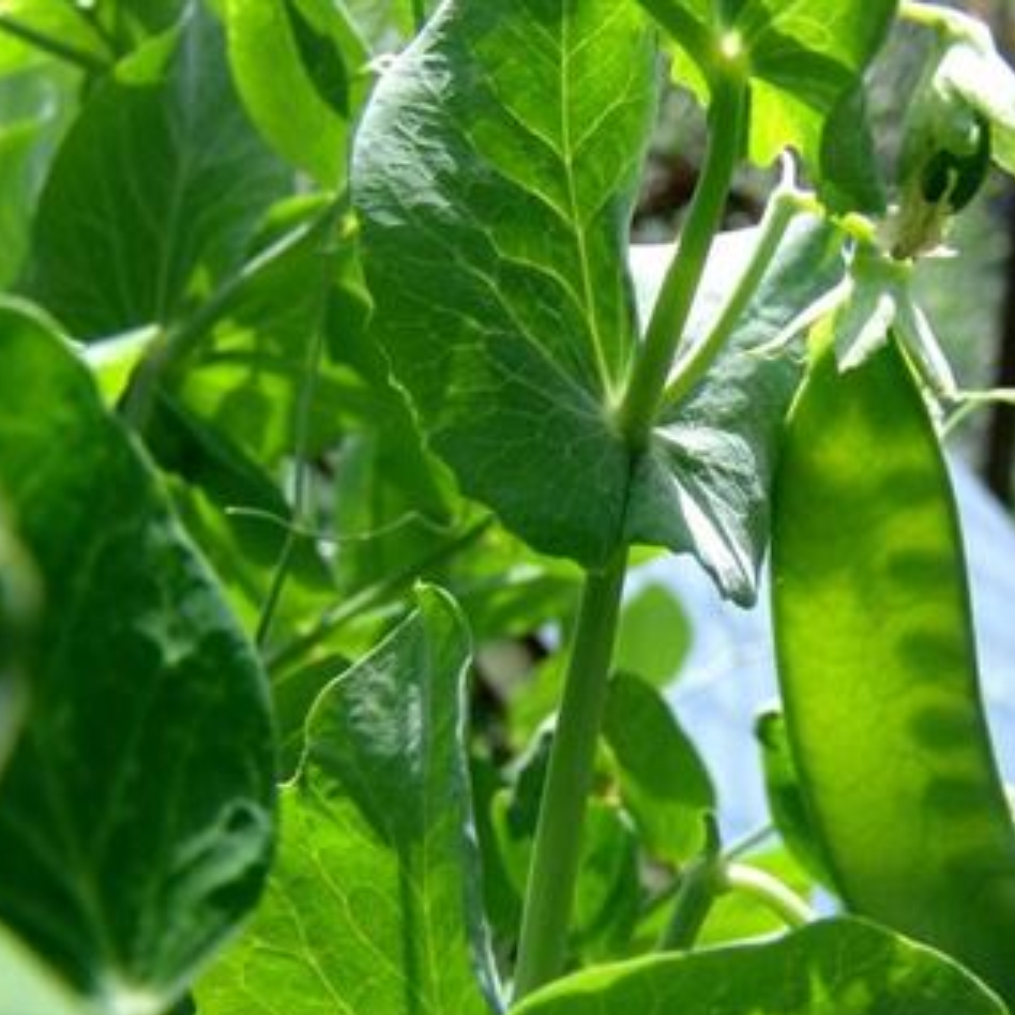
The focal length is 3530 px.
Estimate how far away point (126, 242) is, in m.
0.478
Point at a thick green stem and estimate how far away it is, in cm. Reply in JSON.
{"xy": [615, 576], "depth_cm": 36.4}
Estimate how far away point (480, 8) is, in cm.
35.6
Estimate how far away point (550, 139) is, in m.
0.368
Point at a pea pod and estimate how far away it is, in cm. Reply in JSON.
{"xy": [900, 692], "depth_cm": 37.9}
